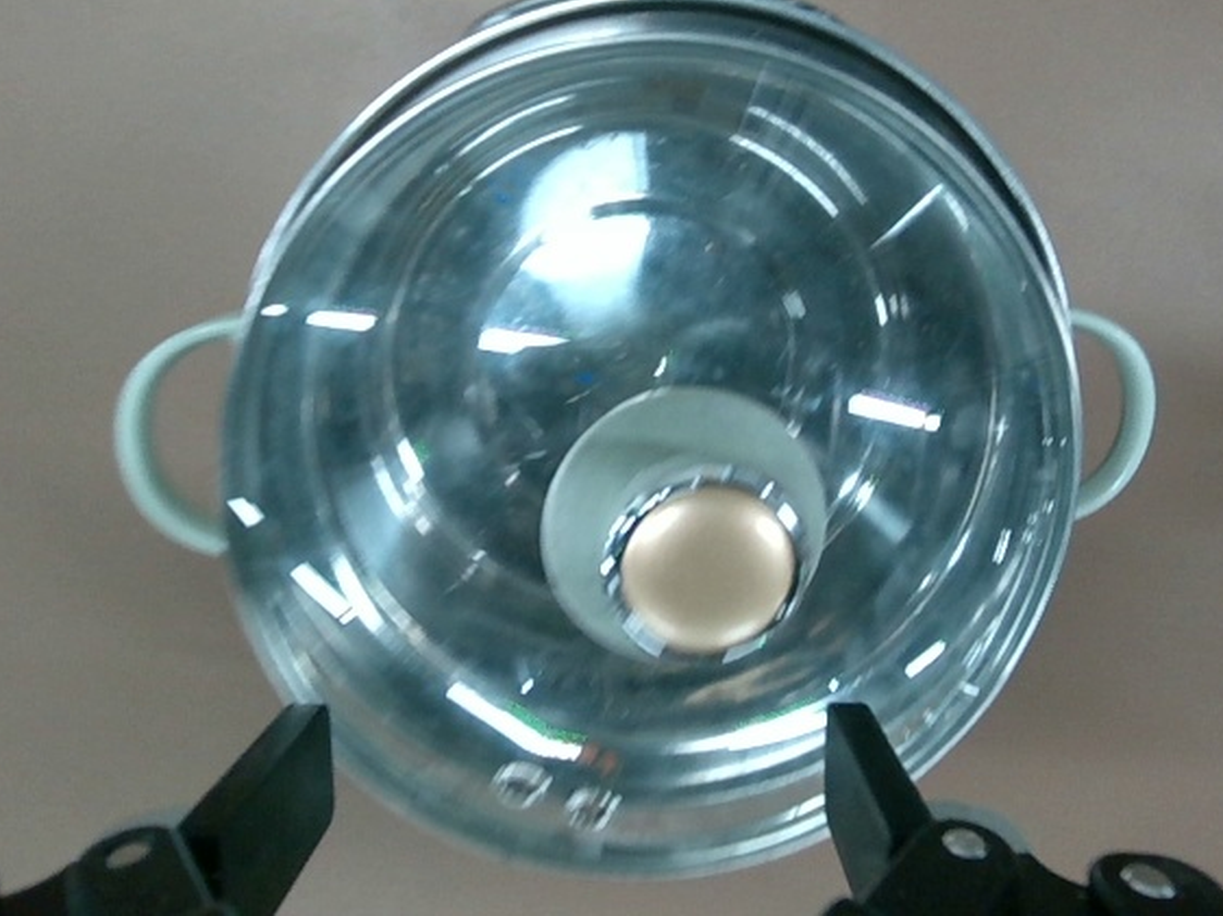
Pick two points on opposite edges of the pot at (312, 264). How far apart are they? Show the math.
True size ≈ 24.6 cm
Edges: (370, 105), (931, 764)
Size in pixels = √((931 − 370)² + (764 − 105)²) = 865 px
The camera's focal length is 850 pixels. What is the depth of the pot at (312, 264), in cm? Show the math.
Distance from the camera = focal length × true size ÷ size in pixels = 850 × 24.6 ÷ 865 = 24.2 cm
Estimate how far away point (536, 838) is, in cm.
24.7
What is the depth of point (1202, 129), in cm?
37.1
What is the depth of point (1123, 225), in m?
0.378
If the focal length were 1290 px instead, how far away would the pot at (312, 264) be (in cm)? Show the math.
Distance from the camera = focal length × true size ÷ size in pixels = 1290 × 24.6 ÷ 865 = 36.7 cm
